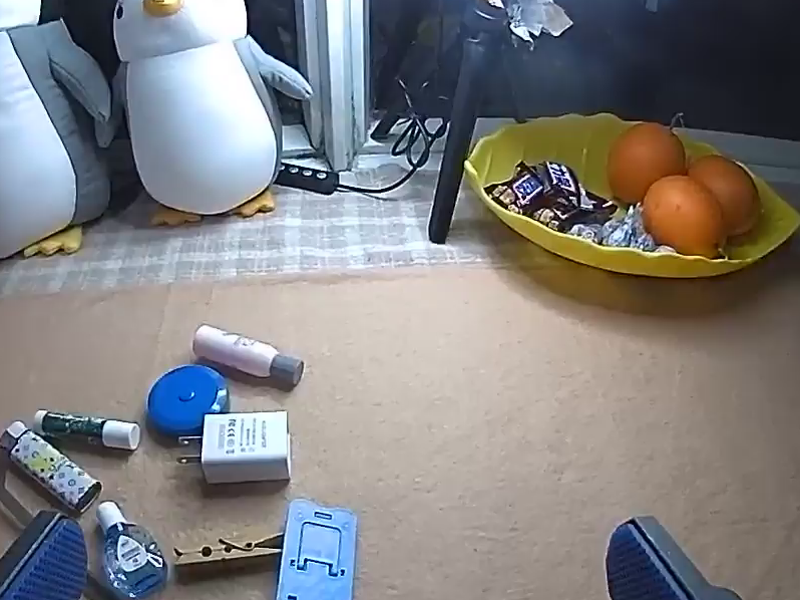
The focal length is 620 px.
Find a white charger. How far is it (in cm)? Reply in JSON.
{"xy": [247, 443], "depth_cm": 32.7}
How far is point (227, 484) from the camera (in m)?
0.34
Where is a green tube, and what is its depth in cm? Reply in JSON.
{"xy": [85, 430], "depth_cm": 34.8}
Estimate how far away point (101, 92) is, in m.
0.45
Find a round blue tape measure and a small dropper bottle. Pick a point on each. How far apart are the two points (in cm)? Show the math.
Round blue tape measure: at (185, 401), depth ≈ 36.1 cm
Small dropper bottle: at (130, 550), depth ≈ 28.9 cm
Offset across the image ≈ 7.1 cm
Depth offset = 36.1 − 28.9 = 7.2 cm
Straight-line distance = √(offset across the image² + depth offset²) = √(7.1² + 7.2²) = 10.1 cm
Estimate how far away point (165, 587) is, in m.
0.29
